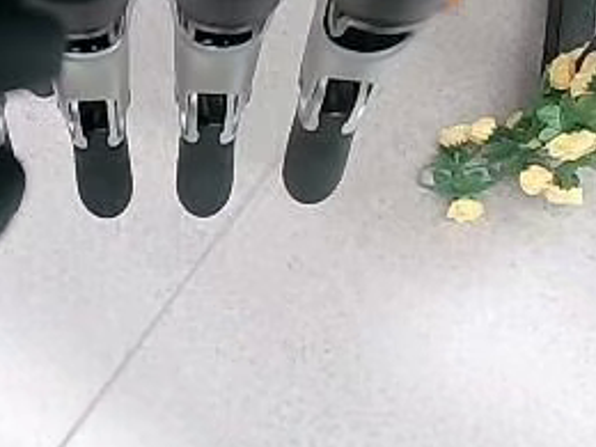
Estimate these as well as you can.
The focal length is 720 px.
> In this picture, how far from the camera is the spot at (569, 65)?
63.1 centimeters
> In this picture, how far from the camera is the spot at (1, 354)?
59.6 centimeters
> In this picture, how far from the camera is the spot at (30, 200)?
65.1 centimeters
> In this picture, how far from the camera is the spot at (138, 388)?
59.8 centimeters
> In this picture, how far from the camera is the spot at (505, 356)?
63.5 centimeters
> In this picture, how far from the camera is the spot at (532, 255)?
66.5 centimeters
